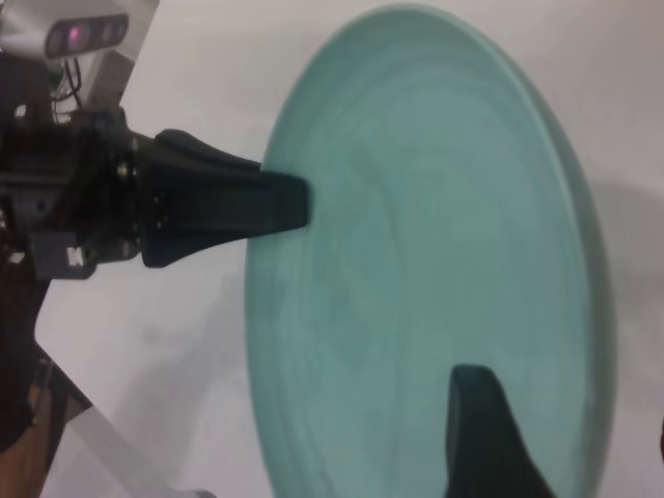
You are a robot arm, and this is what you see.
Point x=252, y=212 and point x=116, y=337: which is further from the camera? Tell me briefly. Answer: point x=116, y=337
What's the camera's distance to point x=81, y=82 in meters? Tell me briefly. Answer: 1.264 metres from the camera.
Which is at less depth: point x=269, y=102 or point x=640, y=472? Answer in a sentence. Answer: Pretty sure it's point x=640, y=472.
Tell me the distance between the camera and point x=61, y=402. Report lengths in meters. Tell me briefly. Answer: Around 2.081 metres.
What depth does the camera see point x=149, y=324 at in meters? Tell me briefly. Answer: Estimated at 0.625 metres.
